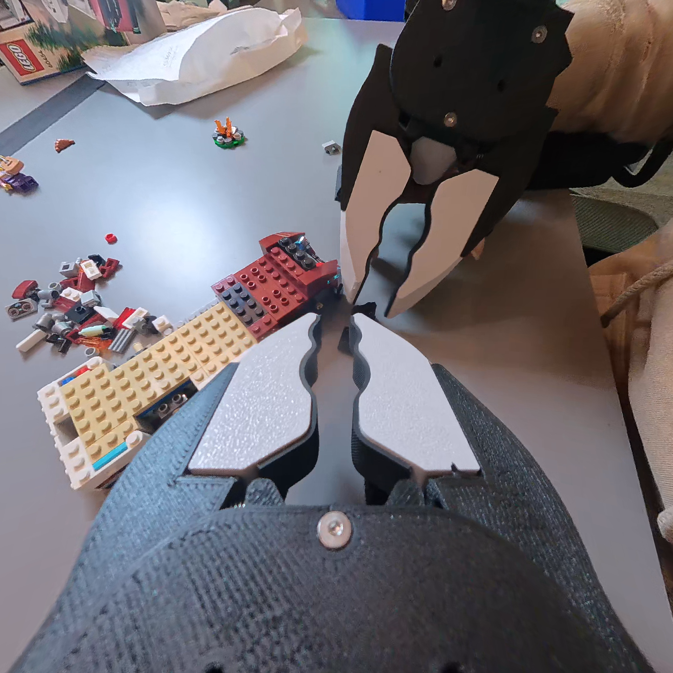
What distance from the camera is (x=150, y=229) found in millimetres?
243

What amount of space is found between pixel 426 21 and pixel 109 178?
12.06 inches

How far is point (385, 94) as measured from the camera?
0.451 ft

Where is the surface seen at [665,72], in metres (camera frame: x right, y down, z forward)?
(0.232, -0.186, 0.199)

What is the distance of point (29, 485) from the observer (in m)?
0.149

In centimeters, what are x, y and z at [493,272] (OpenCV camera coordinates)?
(11.9, -4.9, 21.4)

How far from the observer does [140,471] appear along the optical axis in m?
0.062

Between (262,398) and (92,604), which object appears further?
(262,398)

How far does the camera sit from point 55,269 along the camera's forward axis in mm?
222

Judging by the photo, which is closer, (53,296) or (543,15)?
(543,15)

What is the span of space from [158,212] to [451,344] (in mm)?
272

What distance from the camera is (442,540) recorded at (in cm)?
4.9

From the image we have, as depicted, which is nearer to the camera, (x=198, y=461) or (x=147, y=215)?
(x=198, y=461)

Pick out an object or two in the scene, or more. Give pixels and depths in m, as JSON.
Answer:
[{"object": "grey table", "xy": [182, 189], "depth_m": 0.269}, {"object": "white paper bag", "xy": [204, 54], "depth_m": 0.325}, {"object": "printed box", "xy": [36, 47], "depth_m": 0.370}]

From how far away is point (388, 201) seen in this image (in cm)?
15.3

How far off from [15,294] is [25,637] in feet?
0.672

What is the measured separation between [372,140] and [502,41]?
0.064 m

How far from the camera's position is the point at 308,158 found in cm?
29.1
